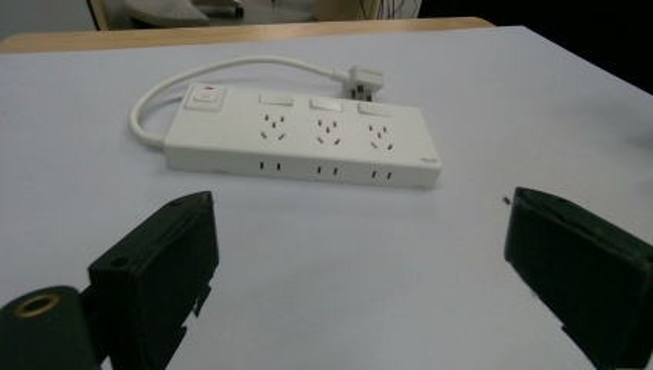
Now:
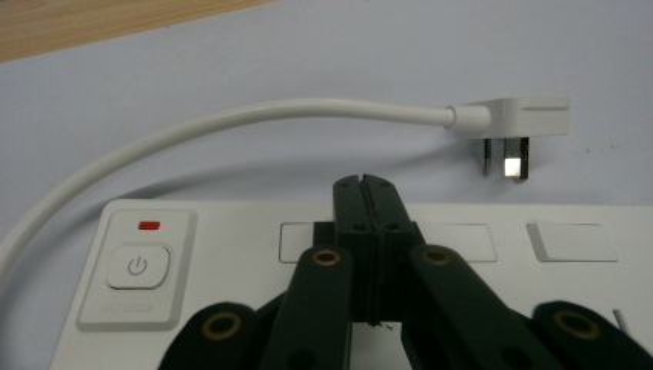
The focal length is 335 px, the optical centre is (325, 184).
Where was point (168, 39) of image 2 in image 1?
[206, 48]
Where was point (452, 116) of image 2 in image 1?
[332, 72]
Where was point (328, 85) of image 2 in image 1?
[285, 72]
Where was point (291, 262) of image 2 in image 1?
[263, 103]
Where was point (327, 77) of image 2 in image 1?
[284, 69]
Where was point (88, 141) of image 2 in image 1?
[169, 78]
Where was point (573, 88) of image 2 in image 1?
[404, 85]
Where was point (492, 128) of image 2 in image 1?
[350, 79]
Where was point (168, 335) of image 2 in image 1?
[217, 114]
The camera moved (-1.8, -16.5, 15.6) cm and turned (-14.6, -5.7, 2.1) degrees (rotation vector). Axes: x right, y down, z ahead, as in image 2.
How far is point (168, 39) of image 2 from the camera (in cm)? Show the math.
Same point in image 1: (206, 48)
Lens distortion: small
With the camera's turn undone = (206, 48) rotated by (14.6, 5.7, -2.1) degrees = (221, -54)
Disparity in y = -54 - 39 = -93 px
Pixels from centre = -54 - 184 = -238 px
Depth = (focal length * move down - pixels from centre * move ahead) / disparity = (335 * (-16.5) - (-238) * 15.6) / (-93) = (-5527.5 - (-3712.8)) / (-93) = -1814.7 / (-93) = 19.5 cm
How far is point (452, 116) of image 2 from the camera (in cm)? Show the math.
Same point in image 1: (332, 72)
Lens distortion: small
With the camera's turn undone = (332, 72) rotated by (14.6, 5.7, -2.1) degrees = (362, -36)
Disparity in y = -36 - 116 = -152 px
Pixels from centre = -36 - 184 = -220 px
Depth = (focal length * move down - pixels from centre * move ahead) / disparity = (335 * (-16.5) - (-220) * 15.6) / (-152) = (-5527.5 - (-3432)) / (-152) = -2095.5 / (-152) = 13.8 cm
